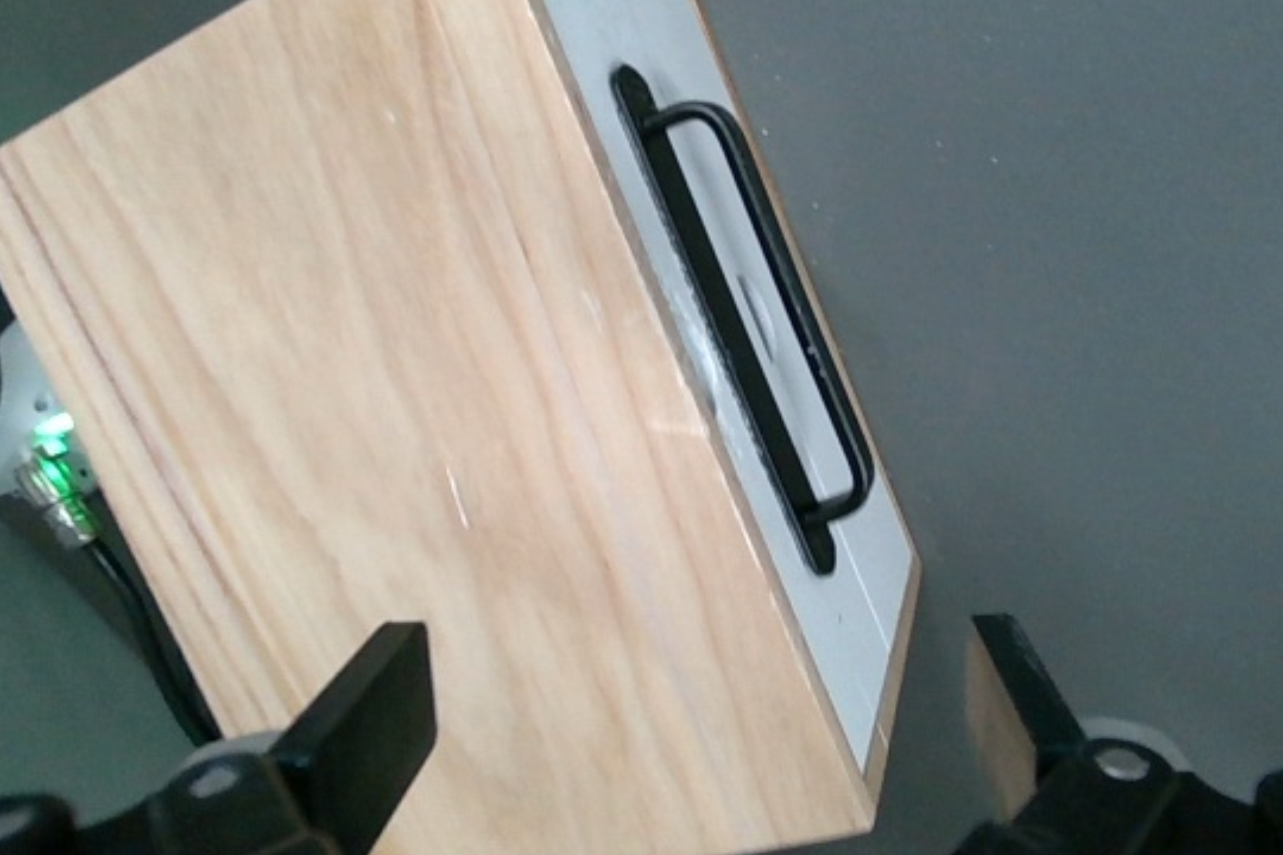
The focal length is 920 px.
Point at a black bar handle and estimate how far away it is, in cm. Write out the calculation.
Location: (809, 511)
Endpoints: (675, 105), (844, 513)
Size in pixels = √((844 − 675)² + (513 − 105)²) = 442 px
True size ≈ 16.2 cm
Depth = focal length × true size ÷ size in pixels = 920 × 16.2 ÷ 442 = 33.7 cm
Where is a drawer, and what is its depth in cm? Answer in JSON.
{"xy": [350, 279], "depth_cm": 31.9}
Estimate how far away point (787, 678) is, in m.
0.309
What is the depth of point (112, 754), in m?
0.671
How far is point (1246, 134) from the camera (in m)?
0.431
